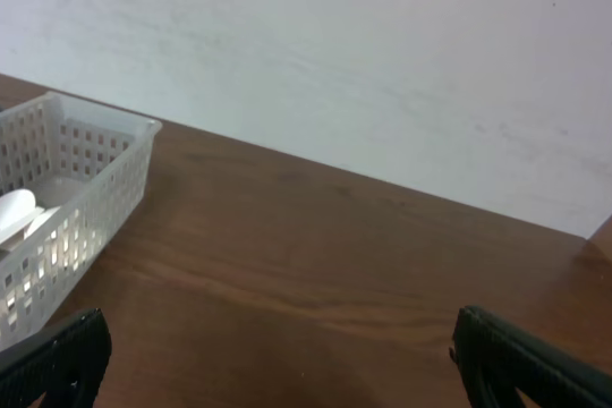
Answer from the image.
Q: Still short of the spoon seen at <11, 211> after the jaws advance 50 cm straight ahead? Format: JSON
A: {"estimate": false}
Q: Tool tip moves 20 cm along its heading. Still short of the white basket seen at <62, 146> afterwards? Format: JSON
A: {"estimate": true}
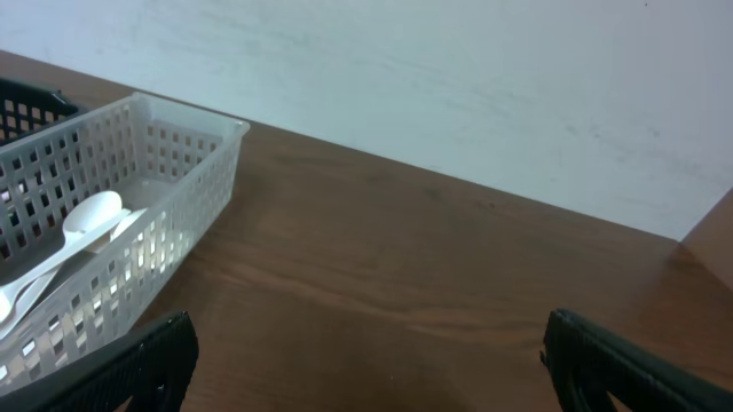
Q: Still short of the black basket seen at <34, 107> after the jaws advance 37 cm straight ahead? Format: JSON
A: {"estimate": false}
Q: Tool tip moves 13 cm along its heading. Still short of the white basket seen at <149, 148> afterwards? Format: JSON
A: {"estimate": true}
